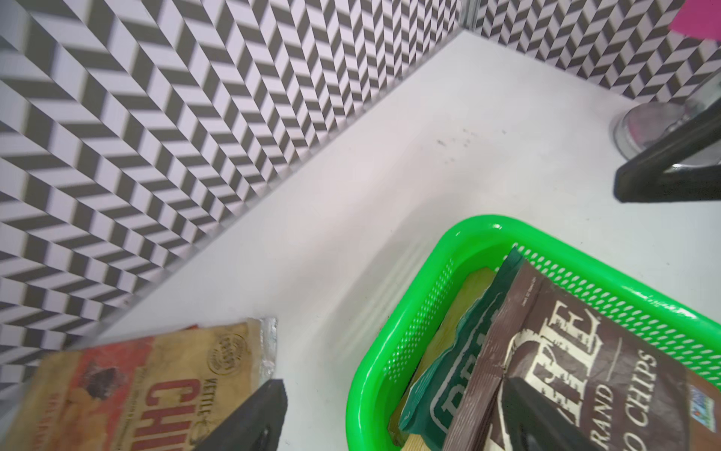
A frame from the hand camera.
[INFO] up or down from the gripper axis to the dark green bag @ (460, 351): Down.
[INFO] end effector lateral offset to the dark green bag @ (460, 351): Right: 7 centimeters.
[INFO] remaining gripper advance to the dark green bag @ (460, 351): 10 centimeters.
